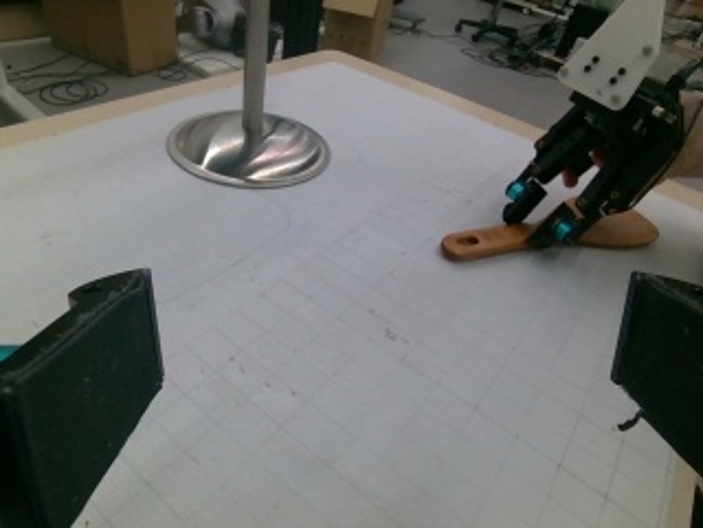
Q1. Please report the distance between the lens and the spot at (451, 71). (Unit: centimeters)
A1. 288.4 centimeters

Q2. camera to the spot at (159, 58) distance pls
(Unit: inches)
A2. 85.6 inches

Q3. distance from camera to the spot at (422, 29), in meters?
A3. 3.542 meters

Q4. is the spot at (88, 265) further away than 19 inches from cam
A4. No

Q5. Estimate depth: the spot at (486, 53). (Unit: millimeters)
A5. 3333 millimeters

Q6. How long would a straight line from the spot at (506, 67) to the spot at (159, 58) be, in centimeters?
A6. 217.4 centimeters

